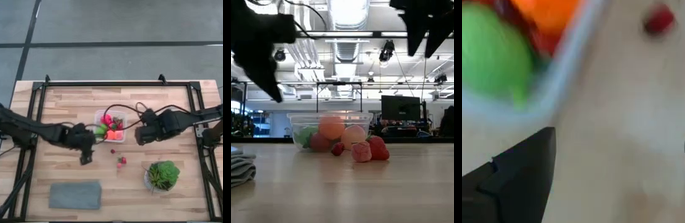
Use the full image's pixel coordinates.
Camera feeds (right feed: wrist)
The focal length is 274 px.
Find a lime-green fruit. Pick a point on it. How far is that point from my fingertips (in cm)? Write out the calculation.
Where the fingertips would meet: pixel (622, 139), depth ≈ 11.0 cm
Lime-green fruit: pixel (486, 51), depth ≈ 16.1 cm
Ahead = object depth - fingertip depth = 16.1 - 11.0 = 5.1 cm
Right of the fingertips ≈ -7.6 cm
Down from the fingertips ≈ -4.3 cm
Distance = √(ahead² + right² + down²) = √(5.1² + (-7.6)² + (-4.3)²) = 10.1 cm
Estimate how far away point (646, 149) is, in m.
0.20
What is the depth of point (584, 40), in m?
0.21
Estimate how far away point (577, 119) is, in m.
0.20
